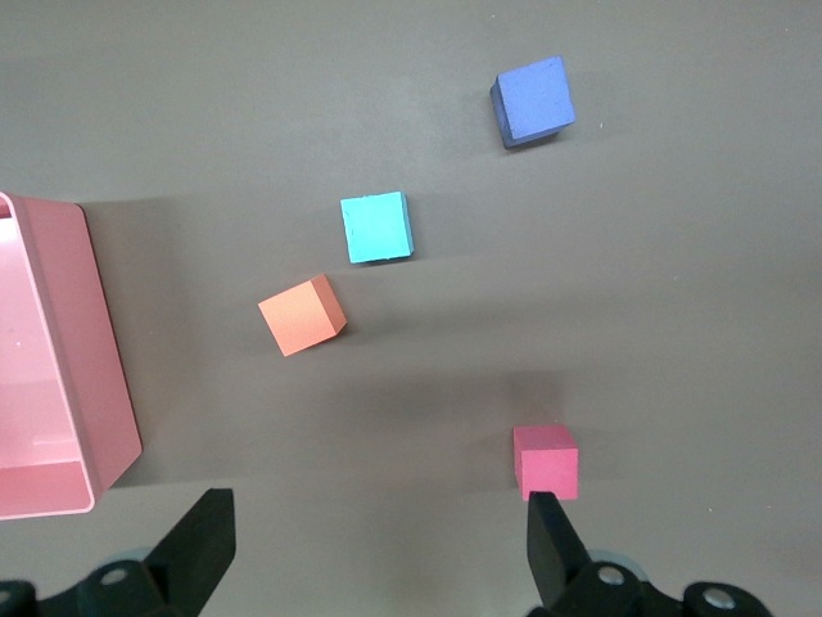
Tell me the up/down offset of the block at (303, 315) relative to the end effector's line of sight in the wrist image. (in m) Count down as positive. -0.032
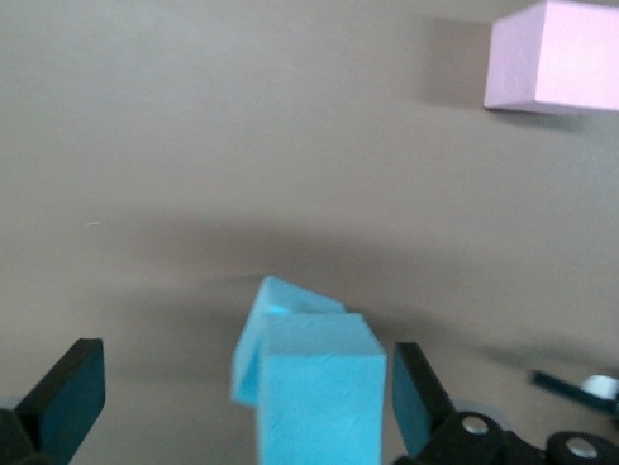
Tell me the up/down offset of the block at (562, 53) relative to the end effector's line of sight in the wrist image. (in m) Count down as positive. -0.117
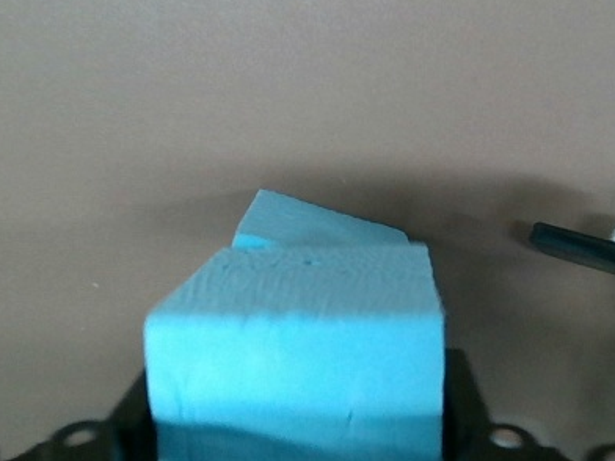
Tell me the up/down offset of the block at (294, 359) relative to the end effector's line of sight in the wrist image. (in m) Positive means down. -0.025
